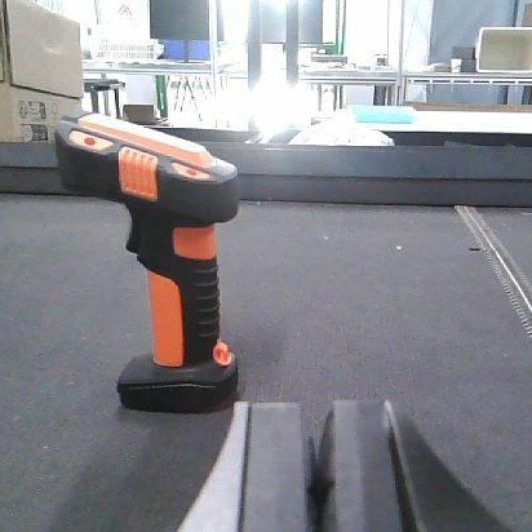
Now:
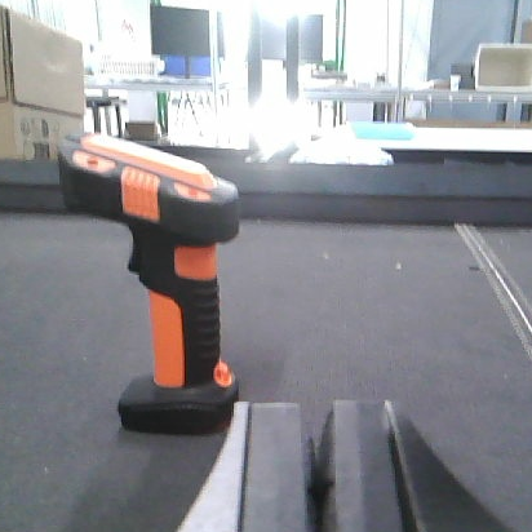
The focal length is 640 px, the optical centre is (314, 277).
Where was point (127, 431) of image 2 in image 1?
[126, 409]
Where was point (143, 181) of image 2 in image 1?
[141, 160]
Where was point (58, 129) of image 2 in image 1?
[56, 112]
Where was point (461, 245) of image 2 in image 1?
[462, 226]
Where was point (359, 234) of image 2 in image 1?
[359, 216]
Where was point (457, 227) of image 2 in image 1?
[458, 209]
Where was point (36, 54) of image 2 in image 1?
[33, 35]
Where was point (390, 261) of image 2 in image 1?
[391, 242]
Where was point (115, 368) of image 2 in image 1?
[114, 348]
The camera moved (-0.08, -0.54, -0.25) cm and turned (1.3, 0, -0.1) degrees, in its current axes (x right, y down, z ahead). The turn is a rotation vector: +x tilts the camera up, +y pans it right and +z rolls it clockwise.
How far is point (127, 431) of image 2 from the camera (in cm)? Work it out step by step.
In image 1: (126, 409)
Lens distortion: small
Corrected for the turn = (126, 409) rotated by (-1.3, 0, 0.1) degrees = (125, 424)
Parallax in y = 424 − 431 = -7 px, too small to triangulate
Depth ≈ 42.0 cm
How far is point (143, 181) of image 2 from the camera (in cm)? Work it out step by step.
In image 1: (141, 160)
Lens distortion: small
Corrected for the turn = (141, 160) rotated by (-1.3, 0, 0.1) degrees = (142, 175)
Parallax in y = 175 − 181 = -6 px, too small to triangulate
Depth ≈ 36.2 cm
